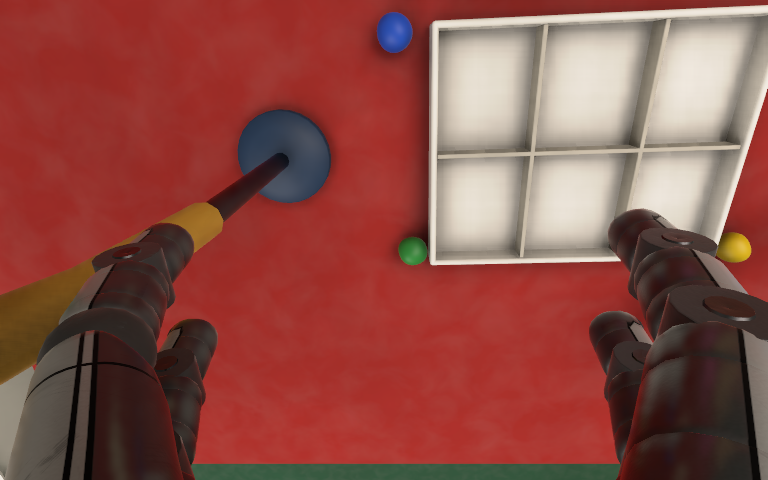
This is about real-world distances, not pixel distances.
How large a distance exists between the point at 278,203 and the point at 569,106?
0.294 m

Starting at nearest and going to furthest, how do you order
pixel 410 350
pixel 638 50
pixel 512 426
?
pixel 638 50
pixel 410 350
pixel 512 426

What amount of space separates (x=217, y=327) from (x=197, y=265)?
3.26 inches

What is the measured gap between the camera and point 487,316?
1.498ft

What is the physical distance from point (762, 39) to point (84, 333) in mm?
484

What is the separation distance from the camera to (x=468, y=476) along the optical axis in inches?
65.77

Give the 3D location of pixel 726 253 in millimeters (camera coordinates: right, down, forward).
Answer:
(338, 13, 393)

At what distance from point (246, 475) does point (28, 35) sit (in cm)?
182.5

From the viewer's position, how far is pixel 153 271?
10.0 cm

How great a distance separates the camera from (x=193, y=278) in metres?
0.448

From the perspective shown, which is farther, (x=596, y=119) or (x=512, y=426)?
(x=512, y=426)

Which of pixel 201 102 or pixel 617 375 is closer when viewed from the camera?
pixel 617 375

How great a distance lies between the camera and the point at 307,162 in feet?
1.229

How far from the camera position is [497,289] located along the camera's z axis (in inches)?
17.41

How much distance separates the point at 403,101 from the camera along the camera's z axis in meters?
0.368

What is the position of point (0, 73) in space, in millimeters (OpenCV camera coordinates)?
(-355, -154, 369)

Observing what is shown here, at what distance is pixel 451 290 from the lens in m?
0.445

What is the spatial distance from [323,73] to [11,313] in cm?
30.9

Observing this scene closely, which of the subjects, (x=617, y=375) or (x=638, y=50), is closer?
(x=617, y=375)

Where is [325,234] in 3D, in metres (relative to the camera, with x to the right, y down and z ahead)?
(-0.062, -0.006, 0.423)

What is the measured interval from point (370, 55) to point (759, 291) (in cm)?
48.1

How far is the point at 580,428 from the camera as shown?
519 mm

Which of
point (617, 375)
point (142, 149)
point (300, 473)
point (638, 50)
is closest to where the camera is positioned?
point (617, 375)
